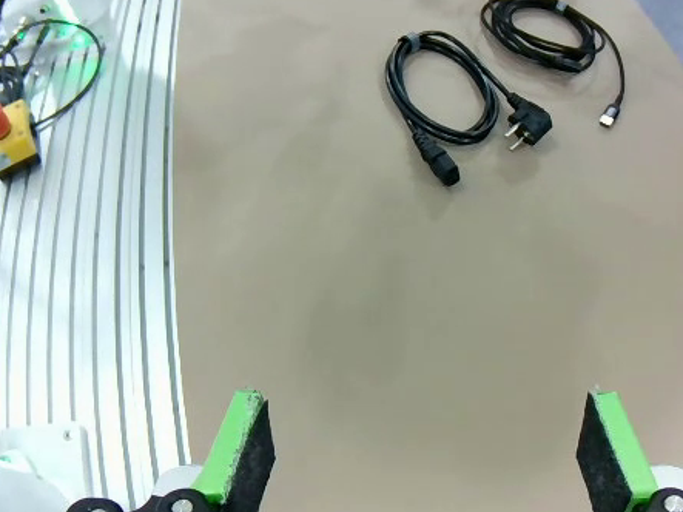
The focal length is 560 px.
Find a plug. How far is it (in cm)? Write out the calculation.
Location: (531, 121)
Opposite edges: (508, 121), (551, 126)
Span in the image = √((551 − 508)² + (126 − 121)²) = 43 px
Physical span ≈ 4.1 cm
Depth = focal length × physical span ÷ span in the image = 560 × 4.1 ÷ 43 = 53.4 cm
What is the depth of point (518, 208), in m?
0.483
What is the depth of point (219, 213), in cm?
45.5
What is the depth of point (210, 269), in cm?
43.0
